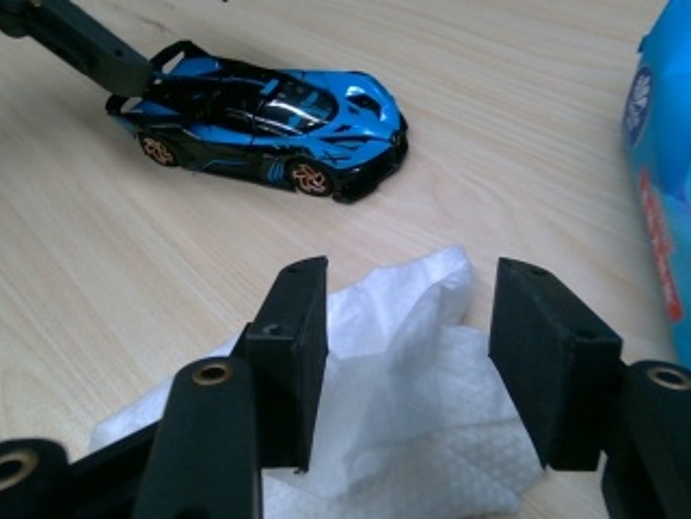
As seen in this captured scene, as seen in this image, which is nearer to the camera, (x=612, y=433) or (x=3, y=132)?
(x=612, y=433)

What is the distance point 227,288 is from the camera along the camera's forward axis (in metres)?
0.20

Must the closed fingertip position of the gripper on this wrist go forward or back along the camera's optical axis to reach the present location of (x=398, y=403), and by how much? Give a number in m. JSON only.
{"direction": "forward", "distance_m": 0.022}

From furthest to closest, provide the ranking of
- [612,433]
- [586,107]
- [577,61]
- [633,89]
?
[577,61] → [586,107] → [633,89] → [612,433]

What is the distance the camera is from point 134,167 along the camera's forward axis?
0.843 ft

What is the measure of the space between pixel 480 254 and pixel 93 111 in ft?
0.85

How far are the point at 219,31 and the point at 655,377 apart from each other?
0.36 meters

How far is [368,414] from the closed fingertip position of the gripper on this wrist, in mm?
42

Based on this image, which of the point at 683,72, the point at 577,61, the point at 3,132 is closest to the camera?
the point at 683,72

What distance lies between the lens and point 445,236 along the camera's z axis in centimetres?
19.3

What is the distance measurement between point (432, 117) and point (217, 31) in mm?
197

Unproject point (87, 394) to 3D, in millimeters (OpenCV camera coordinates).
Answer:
(-95, 50, 176)

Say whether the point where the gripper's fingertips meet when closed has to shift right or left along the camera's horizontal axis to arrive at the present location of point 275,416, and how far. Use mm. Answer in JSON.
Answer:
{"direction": "left", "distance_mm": 24}

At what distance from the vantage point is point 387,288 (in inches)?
6.38

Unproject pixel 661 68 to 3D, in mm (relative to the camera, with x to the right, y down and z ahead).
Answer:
(113, -68, 162)

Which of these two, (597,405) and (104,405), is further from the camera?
(104,405)

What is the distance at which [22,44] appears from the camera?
1.262ft

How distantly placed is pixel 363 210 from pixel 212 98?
99 mm

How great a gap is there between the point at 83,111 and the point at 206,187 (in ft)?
0.43

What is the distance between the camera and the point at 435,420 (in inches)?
5.42

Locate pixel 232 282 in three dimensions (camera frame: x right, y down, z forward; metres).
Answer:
(-0.047, 0.009, 0.197)

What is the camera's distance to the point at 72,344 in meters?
0.19

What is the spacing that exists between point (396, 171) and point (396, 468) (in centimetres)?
13.5

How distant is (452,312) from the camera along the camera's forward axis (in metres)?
0.16

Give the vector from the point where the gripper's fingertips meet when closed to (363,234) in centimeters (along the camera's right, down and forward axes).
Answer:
(-0.5, -1.7, 8.9)

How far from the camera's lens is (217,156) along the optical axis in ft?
0.75

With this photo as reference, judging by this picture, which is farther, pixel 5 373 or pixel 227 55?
pixel 227 55
